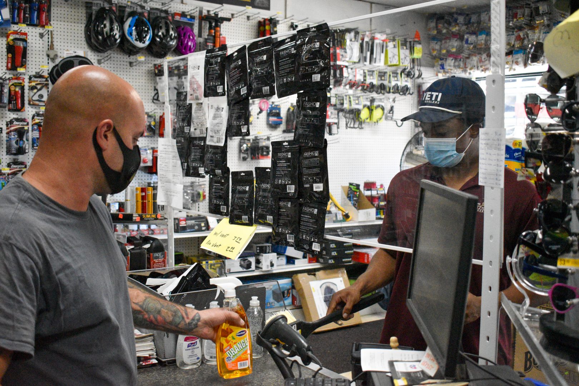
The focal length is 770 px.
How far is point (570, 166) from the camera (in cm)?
151.5
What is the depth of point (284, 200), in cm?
236.5
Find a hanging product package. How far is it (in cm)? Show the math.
Pixel: (313, 58)
Edges: (312, 89), (313, 26)
Span in pixels = sqrt((313 - 312)^2 + (89 - 26)^2) = 63 px
True span: about 18.0 cm
Depth = focal length * true span / span in pixels = 770 * 18.0 / 63 = 220.0 cm
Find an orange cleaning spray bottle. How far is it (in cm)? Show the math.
Pixel: (233, 335)
Edges: (228, 277), (236, 376)
Span in pixels = sqrt((236 - 228)^2 + (376 - 277)^2) = 99 px
True span: about 26.2 cm
Depth = focal length * true span / span in pixels = 770 * 26.2 / 99 = 203.8 cm
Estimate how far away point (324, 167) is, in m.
2.248
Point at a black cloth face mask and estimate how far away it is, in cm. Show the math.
Pixel: (128, 164)
Edges: (113, 126), (124, 188)
Span in pixels = sqrt((124 - 113)^2 + (188 - 126)^2) = 63 px
True span: about 14.4 cm
Depth = focal length * true span / span in pixels = 770 * 14.4 / 63 = 176.0 cm
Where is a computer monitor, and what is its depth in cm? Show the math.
Pixel: (443, 271)
Edges: (441, 372), (443, 186)
Span in pixels = sqrt((443 - 441)^2 + (372 - 186)^2) = 186 px
True span: about 37.5 cm
Depth = focal length * true span / span in pixels = 770 * 37.5 / 186 = 155.2 cm
